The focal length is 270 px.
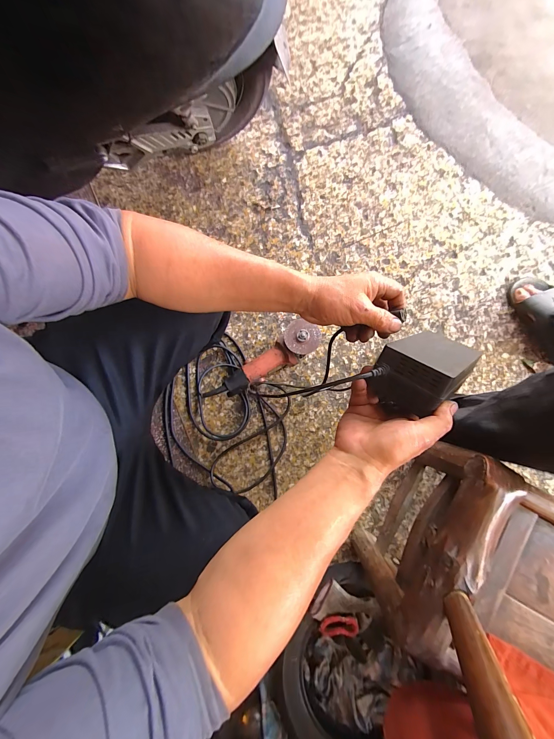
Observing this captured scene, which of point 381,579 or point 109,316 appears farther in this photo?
point 381,579

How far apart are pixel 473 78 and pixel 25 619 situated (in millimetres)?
1484

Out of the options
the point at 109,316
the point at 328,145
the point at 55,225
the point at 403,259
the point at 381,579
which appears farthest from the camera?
the point at 328,145

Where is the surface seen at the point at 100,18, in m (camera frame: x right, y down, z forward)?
(-0.239, -0.475, 0.366)

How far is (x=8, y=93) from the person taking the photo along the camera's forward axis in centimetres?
44.1

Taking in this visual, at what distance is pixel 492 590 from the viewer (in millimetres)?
345

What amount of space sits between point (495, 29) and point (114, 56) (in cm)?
128.9

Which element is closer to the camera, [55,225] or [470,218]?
[55,225]

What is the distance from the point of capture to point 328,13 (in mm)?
907

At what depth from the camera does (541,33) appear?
0.924m

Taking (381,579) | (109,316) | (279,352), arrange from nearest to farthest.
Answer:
1. (109,316)
2. (381,579)
3. (279,352)

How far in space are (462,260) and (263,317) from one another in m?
0.560

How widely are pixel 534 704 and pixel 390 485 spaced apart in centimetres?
35.4

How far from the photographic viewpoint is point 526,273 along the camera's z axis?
2.349 ft

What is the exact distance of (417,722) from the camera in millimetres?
334

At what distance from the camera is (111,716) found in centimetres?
16.0

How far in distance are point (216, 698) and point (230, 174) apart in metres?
1.045

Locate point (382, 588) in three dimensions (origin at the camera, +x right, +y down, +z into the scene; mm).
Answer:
(164, 339, 419)

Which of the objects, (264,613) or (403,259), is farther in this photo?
(403,259)

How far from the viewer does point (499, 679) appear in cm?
24.6

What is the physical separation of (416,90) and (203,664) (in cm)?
135.0

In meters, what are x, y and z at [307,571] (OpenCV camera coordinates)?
(0.028, 0.181, 0.243)

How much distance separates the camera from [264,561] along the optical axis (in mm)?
245
